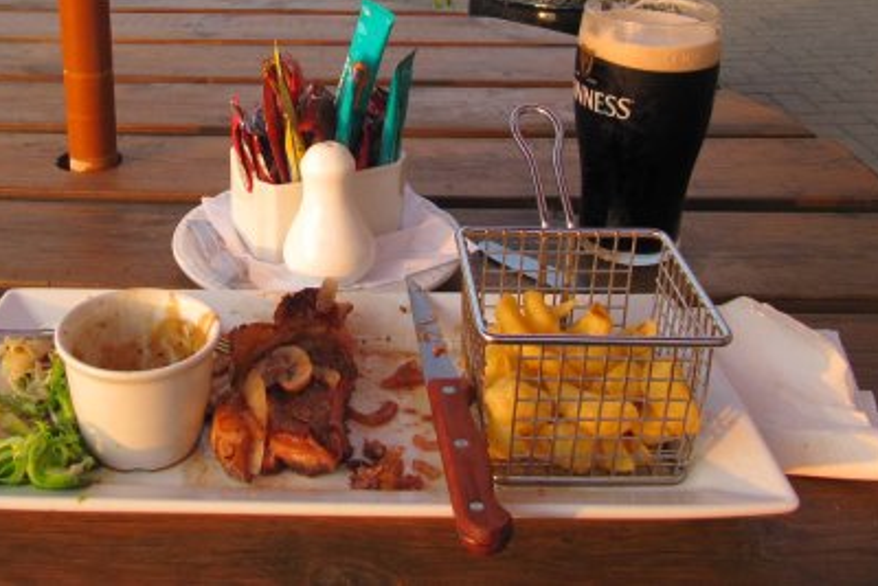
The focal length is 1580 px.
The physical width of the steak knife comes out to 1.8 centimetres.
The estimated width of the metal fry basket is 10.6 centimetres.
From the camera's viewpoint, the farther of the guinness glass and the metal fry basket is the guinness glass.
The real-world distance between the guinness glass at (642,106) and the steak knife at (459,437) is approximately 26.3 centimetres.
